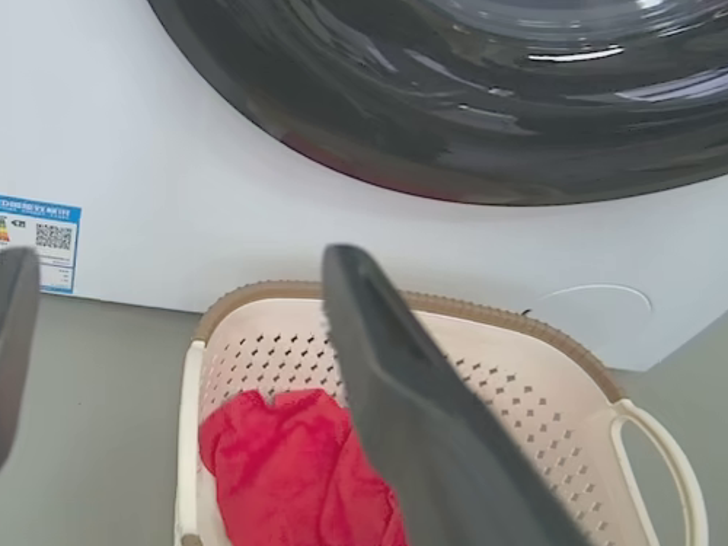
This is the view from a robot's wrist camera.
(1) Work out how far pixel x=303, y=431 is from the camera's viewpoint. Answer in cm.
Solution: 55.8 cm.
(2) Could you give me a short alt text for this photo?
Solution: A gripper above a laundry basket holding a red cloth, in front of a white machine with a round dark door.
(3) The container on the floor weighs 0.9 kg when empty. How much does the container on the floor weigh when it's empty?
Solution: It weighs 0.9 kg when empty.
(4) Guess how far the basket located at x=543, y=388 is from the lens. Answer in cm.
Solution: 56.3 cm.
(5) Does the camera see pixel x=472, y=128 from a shorter distance than pixel x=440, y=315?
Solution: Yes.
(6) Quick one: depth of pixel x=166, y=521 in cm?
Solution: 51.6 cm.
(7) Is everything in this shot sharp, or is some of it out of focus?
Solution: The dark gripper fingers close to the camera are blurry, while the things behind them are clearer.
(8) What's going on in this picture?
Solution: Dark gripper fingers reach over a pale pink, perforated basket with a red cloth inside, standing on a grey floor beside a white front-loading appliance.
